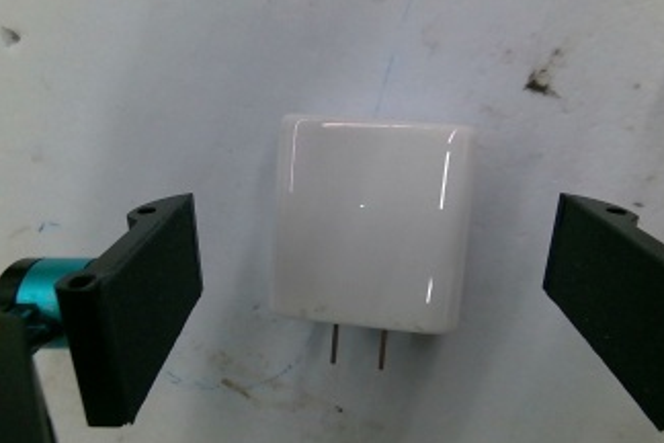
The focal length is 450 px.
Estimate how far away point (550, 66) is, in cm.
11.9
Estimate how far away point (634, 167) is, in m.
0.120
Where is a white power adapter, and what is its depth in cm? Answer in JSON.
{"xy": [374, 177], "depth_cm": 10.3}
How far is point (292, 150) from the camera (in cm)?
10.6
